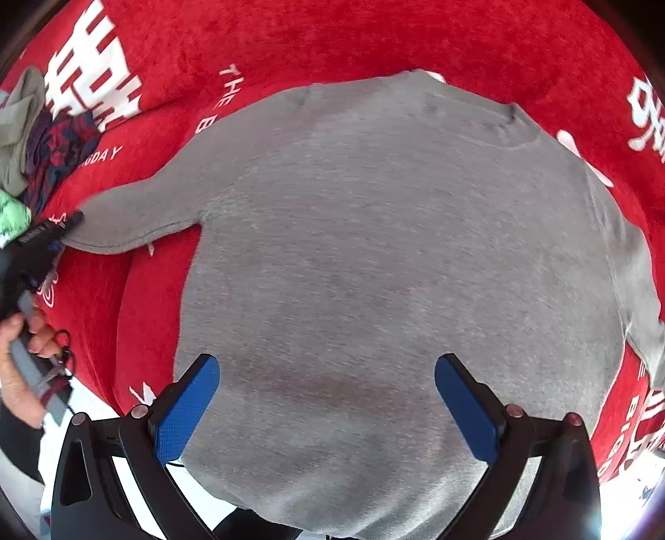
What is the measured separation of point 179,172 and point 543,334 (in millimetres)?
384

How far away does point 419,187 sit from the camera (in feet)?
0.605

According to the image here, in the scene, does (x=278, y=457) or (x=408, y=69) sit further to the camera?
(x=408, y=69)

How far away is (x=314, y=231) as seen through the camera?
0.187 meters

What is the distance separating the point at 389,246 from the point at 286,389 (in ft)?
0.403

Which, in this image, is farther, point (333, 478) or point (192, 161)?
point (192, 161)

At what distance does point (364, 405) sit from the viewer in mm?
156

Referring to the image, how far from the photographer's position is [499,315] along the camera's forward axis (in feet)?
0.504

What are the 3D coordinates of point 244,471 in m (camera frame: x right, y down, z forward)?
(-0.065, 0.149, 0.156)

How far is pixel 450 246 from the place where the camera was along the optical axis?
0.171 metres

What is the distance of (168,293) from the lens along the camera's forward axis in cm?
21.1

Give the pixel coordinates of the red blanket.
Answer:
[374,37]

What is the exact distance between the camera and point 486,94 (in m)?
0.192

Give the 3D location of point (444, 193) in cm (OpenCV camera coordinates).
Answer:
(9.4, -7.2, 18.1)

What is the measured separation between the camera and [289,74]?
24.1 centimetres

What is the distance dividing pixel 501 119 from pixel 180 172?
0.362 metres

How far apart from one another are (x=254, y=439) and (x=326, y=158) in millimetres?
230
